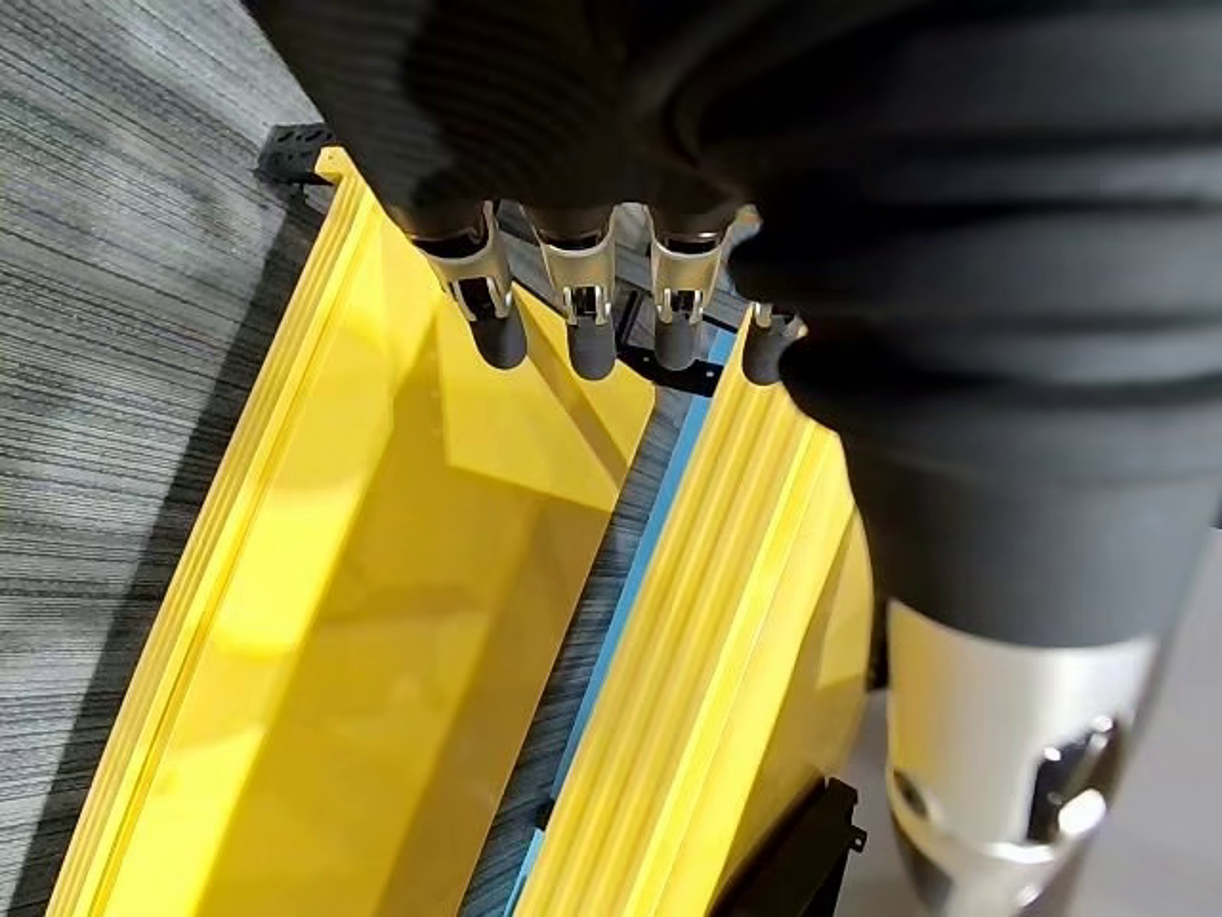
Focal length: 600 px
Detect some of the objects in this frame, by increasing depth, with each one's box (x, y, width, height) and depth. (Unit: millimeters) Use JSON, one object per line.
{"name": "black metal bracket", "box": [258, 122, 80, 63], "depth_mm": 478}
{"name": "yellow plastic bin", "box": [50, 149, 603, 768], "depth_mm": 491}

